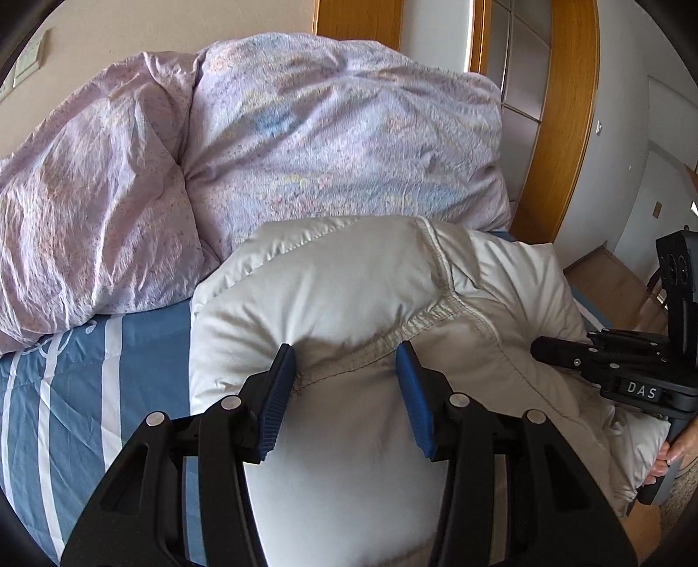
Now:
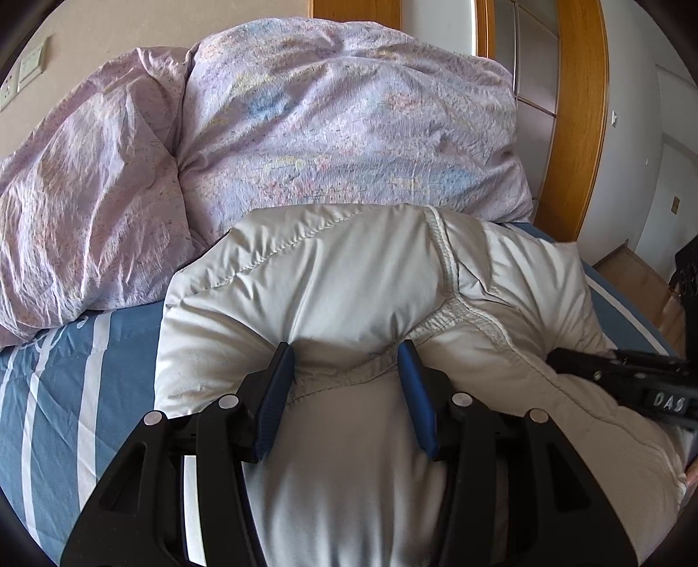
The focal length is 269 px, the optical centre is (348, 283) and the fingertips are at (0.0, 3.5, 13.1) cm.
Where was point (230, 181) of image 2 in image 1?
[238, 195]
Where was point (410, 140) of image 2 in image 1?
[403, 162]
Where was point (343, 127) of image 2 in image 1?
[343, 147]
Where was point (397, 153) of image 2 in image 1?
[391, 174]
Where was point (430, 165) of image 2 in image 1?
[420, 185]
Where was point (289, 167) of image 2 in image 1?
[294, 185]
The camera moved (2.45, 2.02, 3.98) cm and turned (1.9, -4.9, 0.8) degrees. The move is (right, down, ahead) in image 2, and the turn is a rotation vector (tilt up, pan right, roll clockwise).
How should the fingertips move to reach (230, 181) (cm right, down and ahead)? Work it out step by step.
Match in image 1: (238, 195)
Lens distortion: too large to triangulate
Estimated depth ~ 26.5 cm
Right of the camera ~ -13.2 cm
Down from the camera ~ -11.4 cm
Offset = (right, down, depth) - fingertips = (-13.2, -11.4, 26.5) - (0.0, 3.5, 13.1) = (-13.2, -14.9, 13.4) cm
Between the fingers? no
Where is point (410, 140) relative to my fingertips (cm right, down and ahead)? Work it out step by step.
Match in image 1: (403, 162)
Lens distortion: too large to triangulate
Estimated depth ~ 28.3 cm
Right of the camera ~ 7.4 cm
Down from the camera ~ -17.2 cm
Offset = (right, down, depth) - fingertips = (7.4, -17.2, 28.3) - (0.0, 3.5, 13.1) = (7.4, -20.7, 15.2) cm
Between the fingers? no
